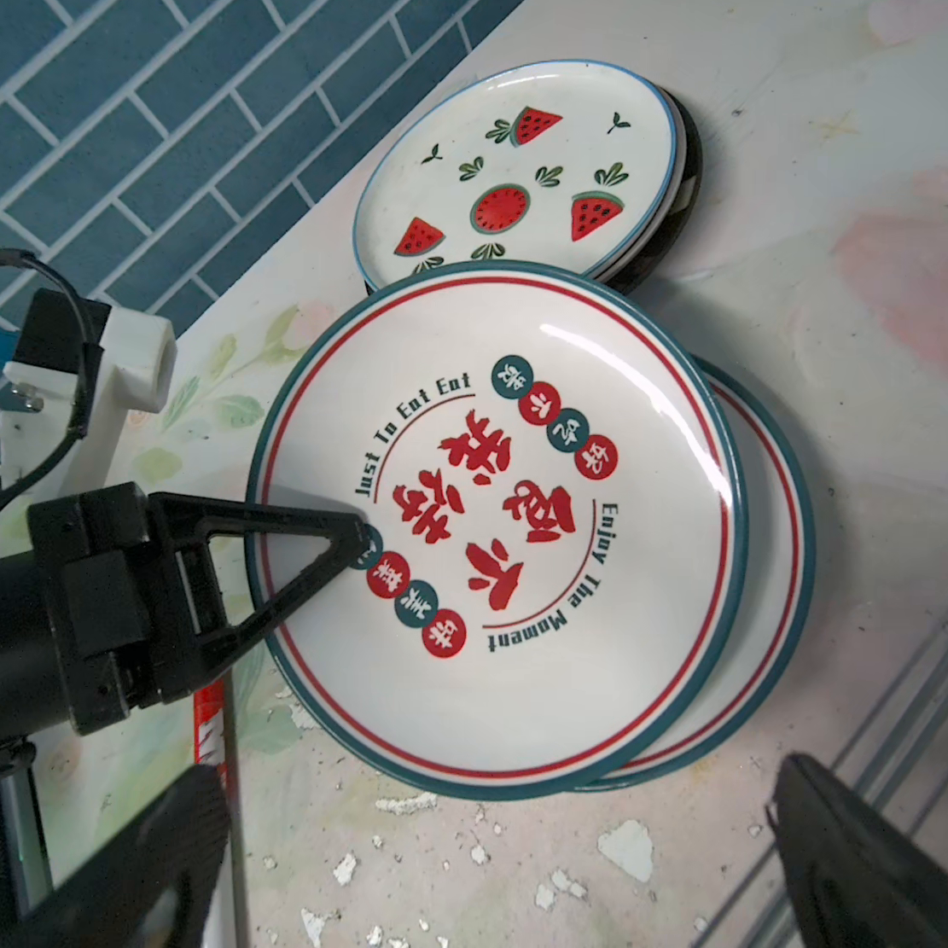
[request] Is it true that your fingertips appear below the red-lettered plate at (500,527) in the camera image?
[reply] Yes
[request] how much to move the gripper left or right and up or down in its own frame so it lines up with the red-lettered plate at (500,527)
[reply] 0.007 metres to the right / 0.041 metres down
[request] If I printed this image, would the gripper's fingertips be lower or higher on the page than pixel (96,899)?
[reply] Higher
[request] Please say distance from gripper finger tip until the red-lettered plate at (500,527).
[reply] Approximately 0.141 metres
